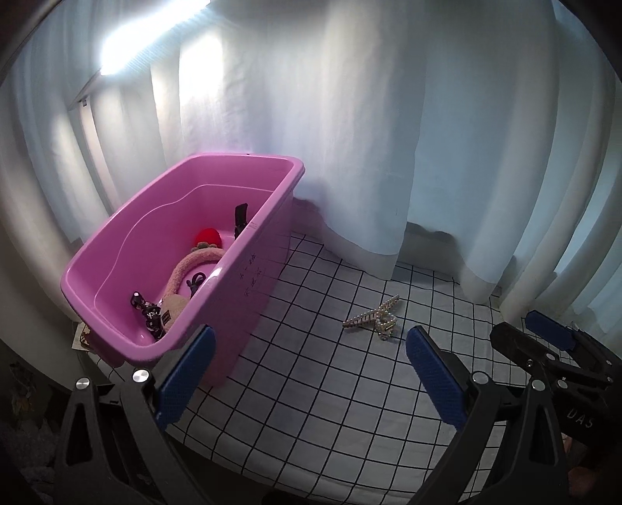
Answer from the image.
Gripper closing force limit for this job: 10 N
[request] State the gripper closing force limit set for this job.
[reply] 10 N
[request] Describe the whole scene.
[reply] A pink plastic bin holding a few hair accessories stands on a white surface with a black grid pattern. A shiny, jewelled clip-like item lies on the grid outside the bin, between the jaws of black grippers with blue pads. Pale curtains hang behind, and a bright light shines at the upper left.
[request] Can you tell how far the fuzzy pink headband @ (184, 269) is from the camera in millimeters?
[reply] 418 mm.
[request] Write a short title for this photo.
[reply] Sorting Hair Accessories into a Bin
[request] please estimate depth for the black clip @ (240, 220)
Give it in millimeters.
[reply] About 432 mm from the camera.
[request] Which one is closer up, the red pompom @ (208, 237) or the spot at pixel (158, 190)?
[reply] The spot at pixel (158, 190), by the look of it.
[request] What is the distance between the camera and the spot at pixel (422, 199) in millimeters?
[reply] About 376 mm.
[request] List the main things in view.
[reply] bin, hair accessories, shiny clip, gripper jaws, curtains, checked cloth
